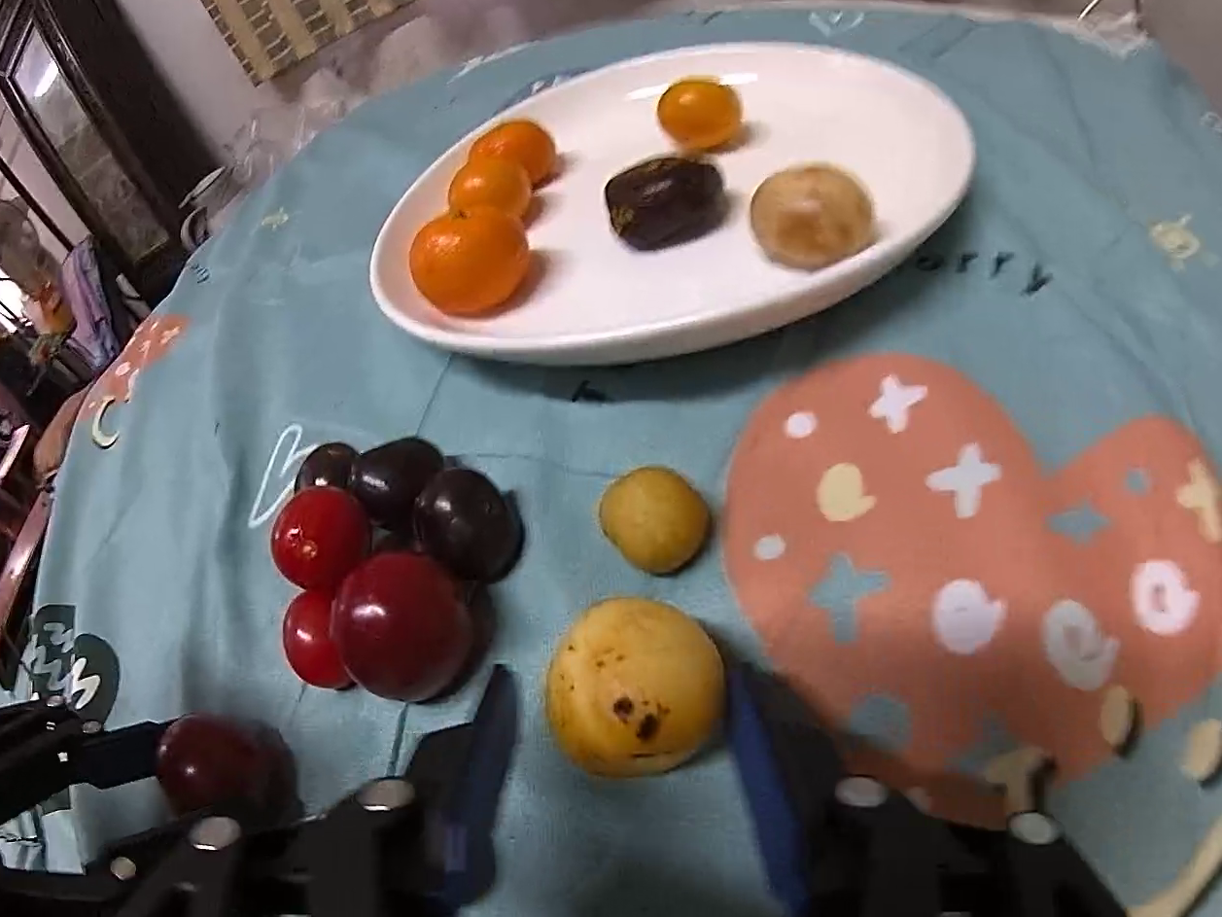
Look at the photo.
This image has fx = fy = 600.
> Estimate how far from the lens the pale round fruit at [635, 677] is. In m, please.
0.107 metres, roughly.
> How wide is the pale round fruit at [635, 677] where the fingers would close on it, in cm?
About 3.5 centimetres.
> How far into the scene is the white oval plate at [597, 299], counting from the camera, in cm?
20.2 centimetres.
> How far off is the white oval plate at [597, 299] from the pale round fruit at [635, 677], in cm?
Around 14.5 centimetres, point to point.
